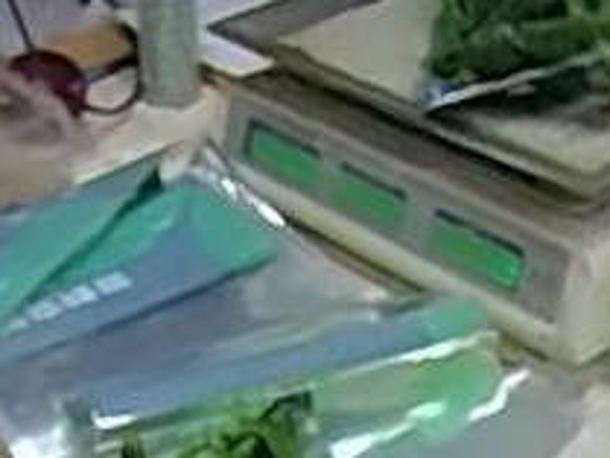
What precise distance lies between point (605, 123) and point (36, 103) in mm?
376

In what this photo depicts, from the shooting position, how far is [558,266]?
903 millimetres

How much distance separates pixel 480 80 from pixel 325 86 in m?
0.12

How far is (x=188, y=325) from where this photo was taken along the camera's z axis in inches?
37.87

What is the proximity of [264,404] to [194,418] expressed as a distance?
0.04m

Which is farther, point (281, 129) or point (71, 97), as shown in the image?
point (71, 97)

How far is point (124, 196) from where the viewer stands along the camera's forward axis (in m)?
1.06

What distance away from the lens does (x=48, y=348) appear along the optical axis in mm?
980

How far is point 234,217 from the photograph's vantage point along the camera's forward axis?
41.10 inches

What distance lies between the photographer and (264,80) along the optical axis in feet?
3.46

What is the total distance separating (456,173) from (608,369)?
0.14 meters

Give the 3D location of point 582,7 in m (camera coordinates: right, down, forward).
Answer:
(0.156, -0.125, 0.935)

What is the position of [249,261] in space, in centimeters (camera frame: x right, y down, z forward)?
(-3.3, 1.9, 100.7)

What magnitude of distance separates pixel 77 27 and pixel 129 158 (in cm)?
17.1

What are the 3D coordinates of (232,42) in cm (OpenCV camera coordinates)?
(-4.7, -12.1, 107.9)

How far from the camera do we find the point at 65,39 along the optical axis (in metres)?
1.23

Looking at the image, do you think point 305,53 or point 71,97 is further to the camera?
point 71,97

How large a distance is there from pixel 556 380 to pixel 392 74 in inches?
10.94

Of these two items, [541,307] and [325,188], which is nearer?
[541,307]

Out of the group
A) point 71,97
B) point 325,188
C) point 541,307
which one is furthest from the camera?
point 71,97

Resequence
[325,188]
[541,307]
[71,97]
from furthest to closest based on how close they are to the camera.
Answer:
[71,97] > [325,188] > [541,307]

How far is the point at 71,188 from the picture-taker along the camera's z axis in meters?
1.06

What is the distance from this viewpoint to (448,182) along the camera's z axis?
0.95 metres
